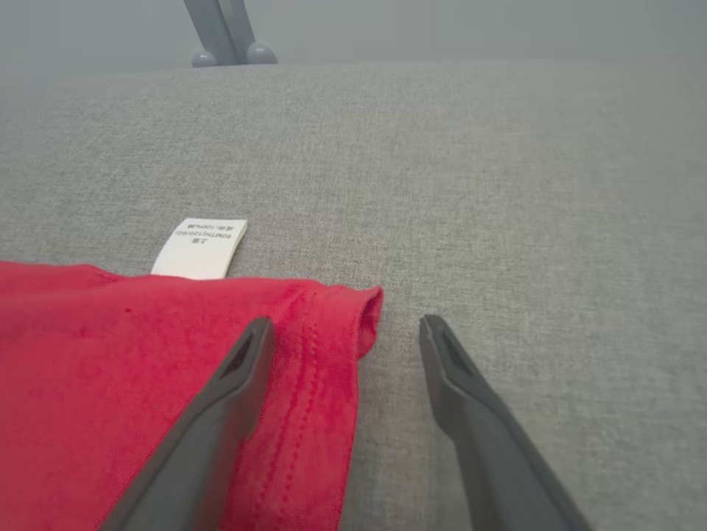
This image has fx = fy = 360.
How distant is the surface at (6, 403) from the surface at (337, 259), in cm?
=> 11.2 cm
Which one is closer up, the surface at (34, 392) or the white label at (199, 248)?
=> the surface at (34, 392)
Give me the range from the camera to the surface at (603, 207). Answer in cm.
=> 13.9 cm
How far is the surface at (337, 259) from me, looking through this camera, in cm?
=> 13.2 cm
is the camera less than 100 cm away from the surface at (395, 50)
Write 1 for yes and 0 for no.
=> 1
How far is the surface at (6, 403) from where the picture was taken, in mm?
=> 98 mm
